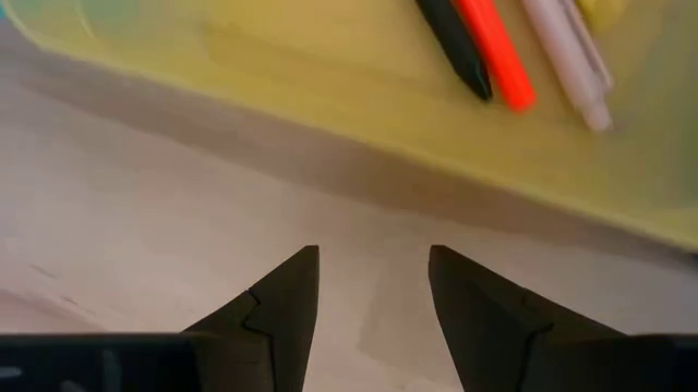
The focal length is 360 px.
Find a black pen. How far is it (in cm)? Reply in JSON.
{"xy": [466, 65], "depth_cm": 12.9}
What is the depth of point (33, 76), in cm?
17.7
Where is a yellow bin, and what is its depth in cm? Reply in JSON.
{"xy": [333, 64], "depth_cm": 14.4}
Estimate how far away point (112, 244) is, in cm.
18.2
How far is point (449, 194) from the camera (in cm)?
14.4
